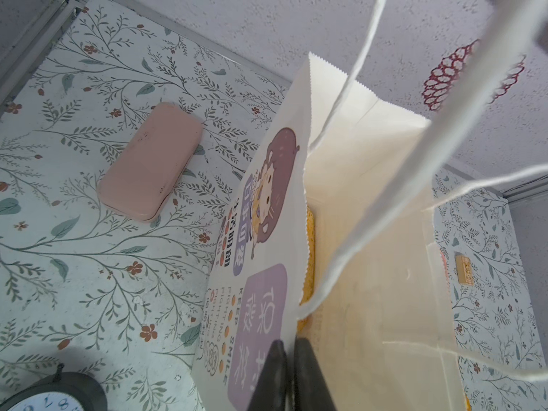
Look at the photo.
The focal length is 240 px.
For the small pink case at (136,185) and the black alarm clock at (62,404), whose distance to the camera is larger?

My answer is the small pink case.

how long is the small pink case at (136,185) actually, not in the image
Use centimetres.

16.2 centimetres, roughly.

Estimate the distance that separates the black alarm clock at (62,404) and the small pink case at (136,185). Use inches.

They're about 8.6 inches apart.

